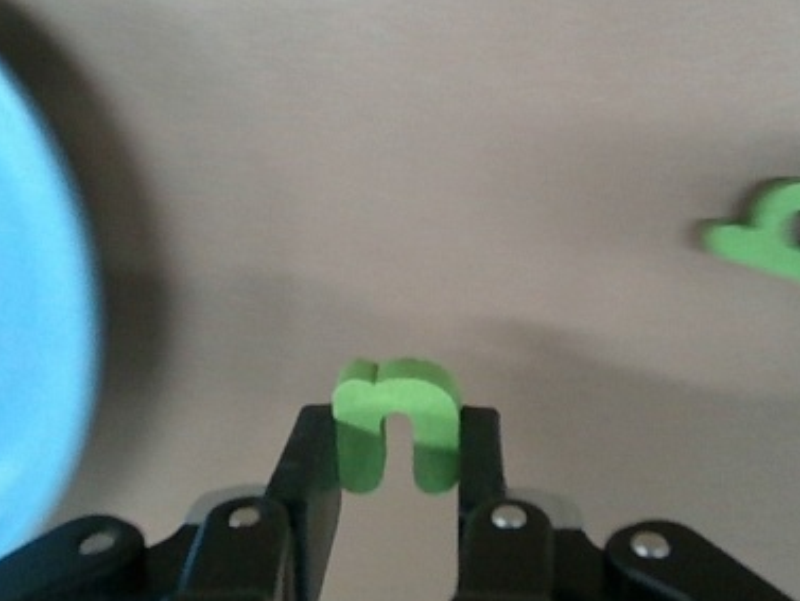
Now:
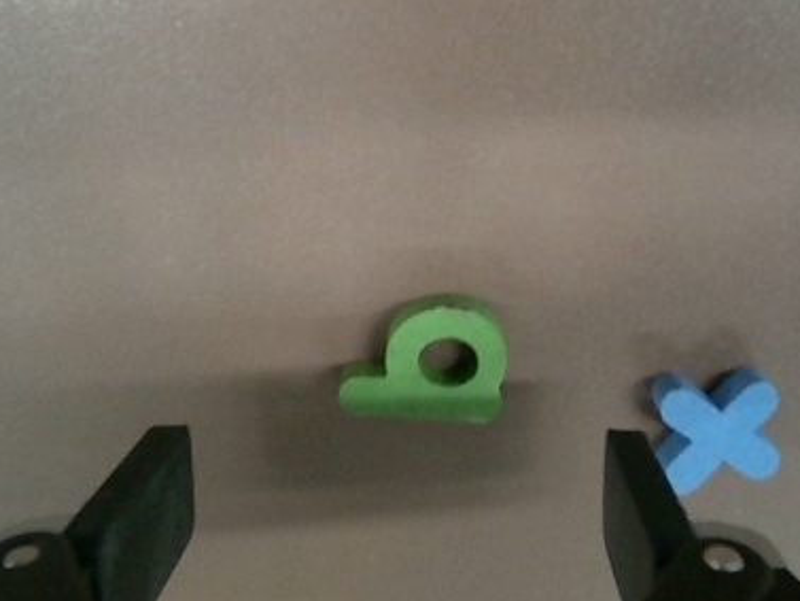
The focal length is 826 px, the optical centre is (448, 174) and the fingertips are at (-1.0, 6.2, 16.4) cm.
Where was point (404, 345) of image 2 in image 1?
[773, 209]
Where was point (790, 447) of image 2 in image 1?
out of view
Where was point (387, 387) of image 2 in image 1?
[752, 240]
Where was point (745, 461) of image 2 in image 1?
out of view
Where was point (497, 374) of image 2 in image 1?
out of view
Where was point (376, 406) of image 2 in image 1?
[739, 254]
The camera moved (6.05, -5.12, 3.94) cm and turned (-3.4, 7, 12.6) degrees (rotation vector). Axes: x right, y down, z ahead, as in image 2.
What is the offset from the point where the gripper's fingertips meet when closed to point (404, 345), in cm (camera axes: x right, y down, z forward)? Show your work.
In image 1: (773, 209)
Lens distortion: small
With the camera's turn undone = (773, 209) rotated by (3.4, -7, -12.6) degrees = (657, 102)
Shift in x = 657 - 404 = 253 px
Pixels from centre = 657 - 448 = 209 px
Depth = (focal length * move right - pixels from centre * move ahead) / shift = (826 * 6.05 - 209 * 3.94) / 253 = (4997.3 - 823.46) / 253 = 4173.84 / 253 = 16.5 cm
Right of the camera = (x - centre x) * depth / focal length = (404 - 448) * 16.5 / 826 = -0.9 cm
Down from the camera = (y - centre y) * depth / focal length = (345 - 174) * 16.5 / 826 = 3.4 cm
Offset = (right, down, depth) - fingertips = (-0.9, 3.4, 16.5) - (-1.0, 6.2, 16.4) = (0.1, -2.8, 0.1) cm
Between the fingers? no
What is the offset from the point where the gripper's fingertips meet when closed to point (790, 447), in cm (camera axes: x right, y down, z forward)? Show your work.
In image 1: out of view, so can't triangulate
Depth by eye ≈ 17.7 cm
Right of the camera = (x - centre x) * depth / focal length = (790 - 448) * 17.7 / 826 = 7.3 cm
Down from the camera = (y - centre y) * depth / focal length = (447 - 174) * 17.7 / 826 = 5.8 cm
Offset = (right, down, depth) - fingertips = (7.3, 5.8, 17.7) - (-1.0, 6.2, 16.4) = (8.3, -0.4, 1.3) cm
Between the fingers? no
